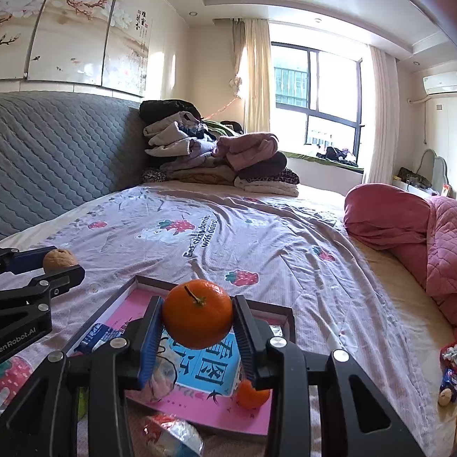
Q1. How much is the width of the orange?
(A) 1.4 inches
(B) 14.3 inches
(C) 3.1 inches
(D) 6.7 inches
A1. A

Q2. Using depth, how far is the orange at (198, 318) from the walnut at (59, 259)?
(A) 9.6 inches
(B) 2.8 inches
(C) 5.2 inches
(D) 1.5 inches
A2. C

